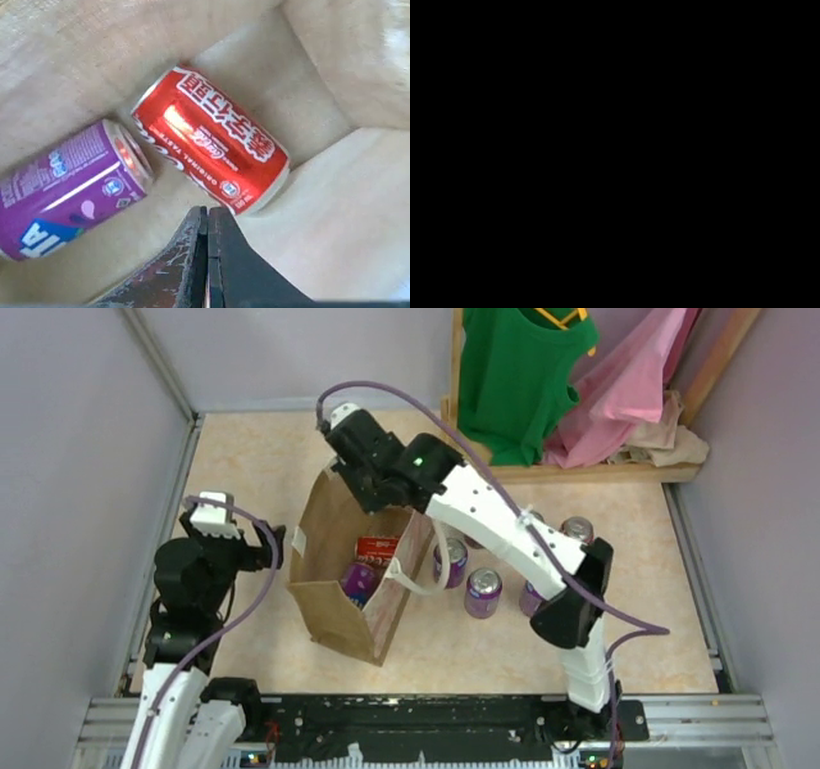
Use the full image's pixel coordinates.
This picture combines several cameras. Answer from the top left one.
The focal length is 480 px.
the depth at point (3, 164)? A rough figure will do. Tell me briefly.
The range from the camera to point (3, 164) is 33 cm.
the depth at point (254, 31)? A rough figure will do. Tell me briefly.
The range from the camera to point (254, 31) is 38 cm.
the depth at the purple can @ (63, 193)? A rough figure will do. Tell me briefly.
The range from the camera to the purple can @ (63, 193) is 33 cm.
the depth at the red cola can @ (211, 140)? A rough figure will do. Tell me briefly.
The range from the camera to the red cola can @ (211, 140) is 33 cm.
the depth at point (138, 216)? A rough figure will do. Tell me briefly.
The range from the camera to point (138, 216) is 40 cm.
